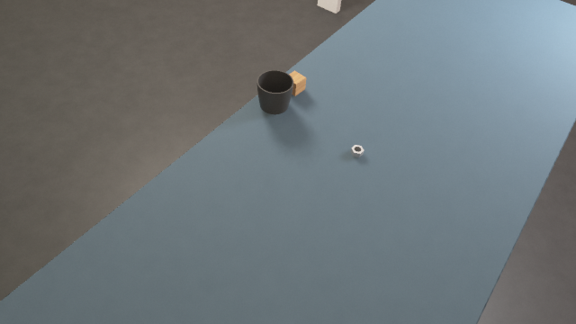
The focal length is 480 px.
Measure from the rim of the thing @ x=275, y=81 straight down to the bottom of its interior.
2.1in
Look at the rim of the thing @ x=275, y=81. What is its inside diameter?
2.5in
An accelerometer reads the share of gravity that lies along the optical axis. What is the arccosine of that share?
41°
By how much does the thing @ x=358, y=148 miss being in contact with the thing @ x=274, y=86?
5.9in
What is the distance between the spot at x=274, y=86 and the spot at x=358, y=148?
8.2in
